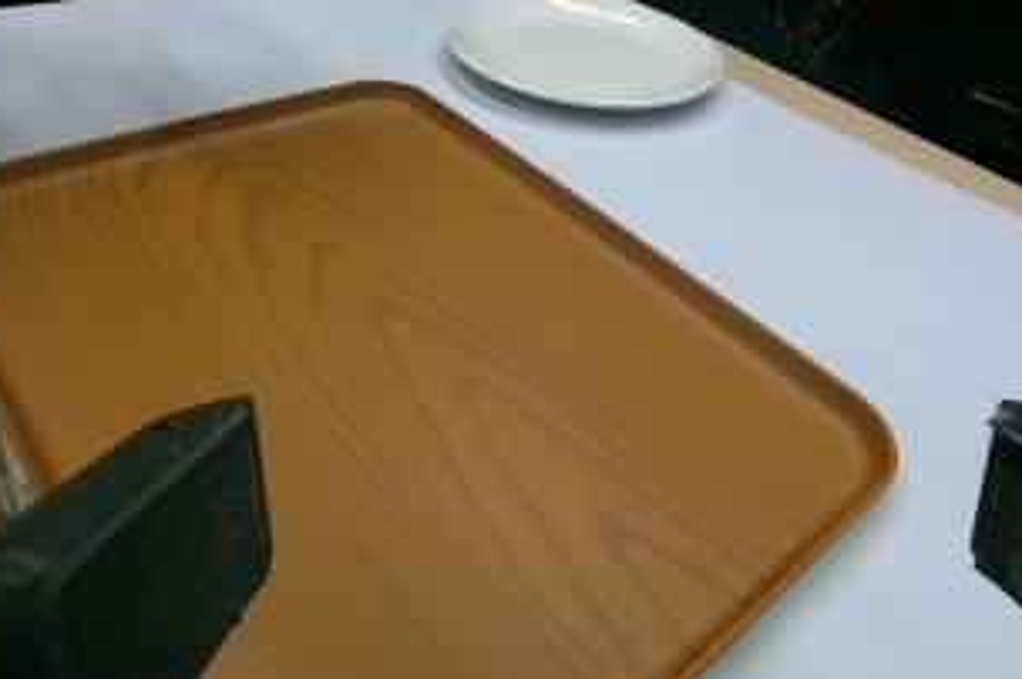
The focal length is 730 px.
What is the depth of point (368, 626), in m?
0.22
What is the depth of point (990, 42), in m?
1.59
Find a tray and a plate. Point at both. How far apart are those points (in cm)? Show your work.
Tray: at (401, 361), depth ≈ 30.0 cm
Plate: at (586, 52), depth ≈ 54.3 cm
Offset in the image plane ≈ 25.1 cm
Depth offset = 54.3 - 30.0 = 24.3 cm
Total distance = √(offset in the image plane² + depth offset²) = √(25.1² + 24.3²) = 34.9 cm
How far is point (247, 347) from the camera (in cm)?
29.6
